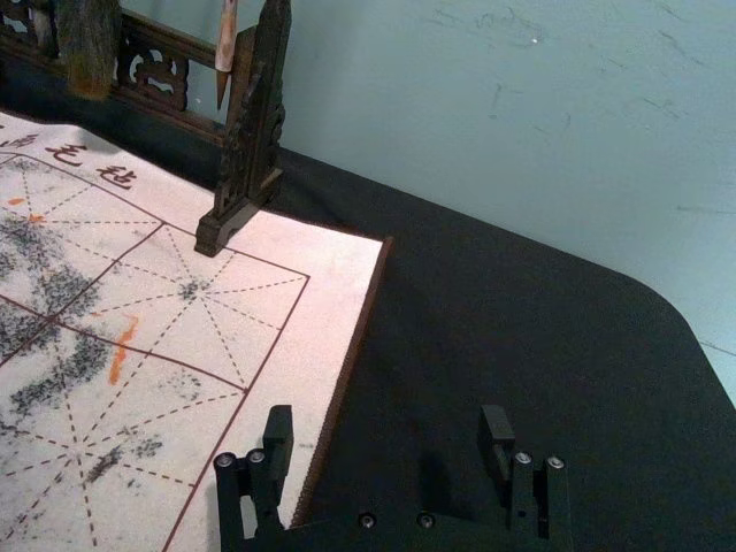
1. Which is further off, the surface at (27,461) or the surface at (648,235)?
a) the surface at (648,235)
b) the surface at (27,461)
a
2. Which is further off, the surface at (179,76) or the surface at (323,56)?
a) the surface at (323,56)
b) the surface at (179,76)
a
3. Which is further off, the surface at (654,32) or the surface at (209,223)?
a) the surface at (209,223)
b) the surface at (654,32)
b
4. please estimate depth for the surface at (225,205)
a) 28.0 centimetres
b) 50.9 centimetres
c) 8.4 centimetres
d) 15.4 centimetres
a
